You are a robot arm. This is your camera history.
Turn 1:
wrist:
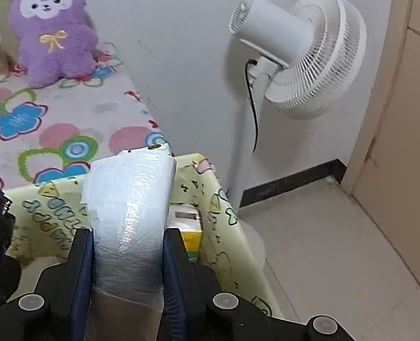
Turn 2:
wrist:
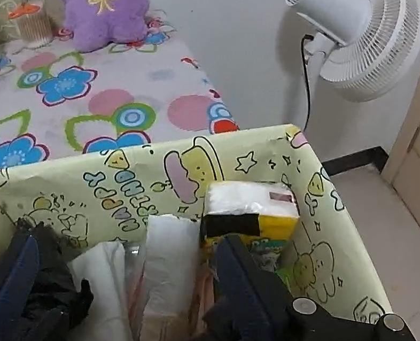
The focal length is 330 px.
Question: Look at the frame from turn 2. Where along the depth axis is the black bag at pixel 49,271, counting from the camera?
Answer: The depth is 152 mm.

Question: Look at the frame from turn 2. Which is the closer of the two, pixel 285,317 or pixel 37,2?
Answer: Pixel 285,317, by the look of it.

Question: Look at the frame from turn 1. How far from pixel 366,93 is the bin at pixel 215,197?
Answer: My estimate is 1132 mm.

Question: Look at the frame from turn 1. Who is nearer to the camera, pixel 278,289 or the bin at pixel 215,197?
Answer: The bin at pixel 215,197, by the look of it.

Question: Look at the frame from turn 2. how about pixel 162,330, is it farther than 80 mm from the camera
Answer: Yes

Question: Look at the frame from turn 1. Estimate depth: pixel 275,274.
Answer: Estimated at 1069 mm.

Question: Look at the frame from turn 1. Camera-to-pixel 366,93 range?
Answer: Approximately 1114 mm.

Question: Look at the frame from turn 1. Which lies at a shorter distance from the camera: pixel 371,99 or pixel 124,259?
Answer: Pixel 124,259 sits closer.

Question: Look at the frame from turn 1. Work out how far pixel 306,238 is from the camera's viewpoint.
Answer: Estimated at 1179 mm.

